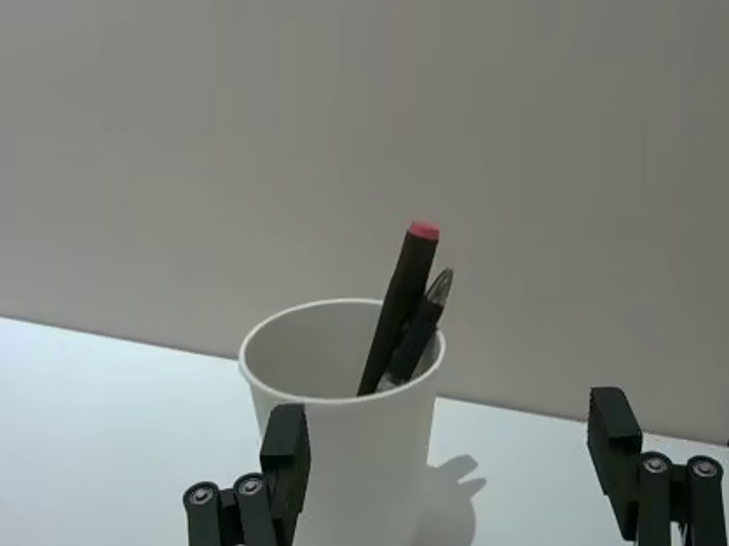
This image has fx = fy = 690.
What distance is the spot at pixel (14,231) from the camera at?
Answer:
around 563 mm
how far between the spot at pixel (32,140) and the spot at pixel (576,18)
Answer:
around 399 mm
At what distance from the camera does the spot at pixel (633,98) appear?
Answer:
around 334 mm
What distance separates the spot at pixel (18,150) from the camera?
Answer:
around 529 mm
